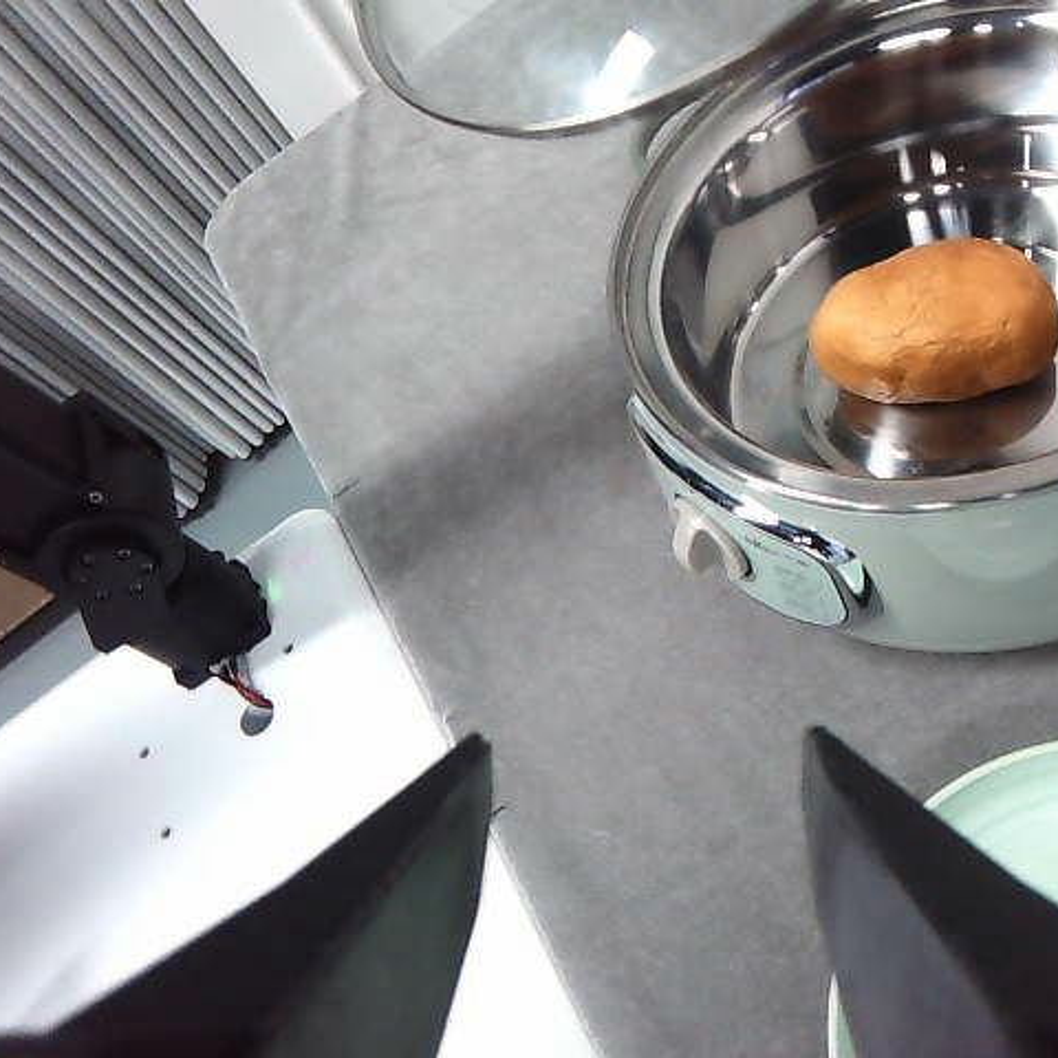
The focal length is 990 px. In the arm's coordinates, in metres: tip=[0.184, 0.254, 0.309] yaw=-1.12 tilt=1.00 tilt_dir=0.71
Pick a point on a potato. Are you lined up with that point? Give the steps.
Potato: at (935, 320)
Spot straight below the gripper: (943, 1038)
Gap right in the image ≈ 0.046 m
Gap up in the image ≈ 0.223 m
Image right, in the arm's axes = (cos(yaw), sin(yaw)) = (cos(-1.12), sin(-1.12)) = (0.436, -0.900)
Image up, in the arm's axes = (-sin(yaw), cos(yaw)) = (0.900, 0.436)
Move = gap right · image right + gap up · image up = 0.046 · (0.436, -0.900) + 0.223 · (0.900, 0.436) = (0.221, 0.056) m
Goal = tip + move = (0.184, 0.254) + (0.221, 0.056) = (0.405, 0.310) m
Distance to move = √(0.221² + 0.056²) = 0.228 m
Lined up (within 0.02 m)? 0.228 ≥ 0.02, so no
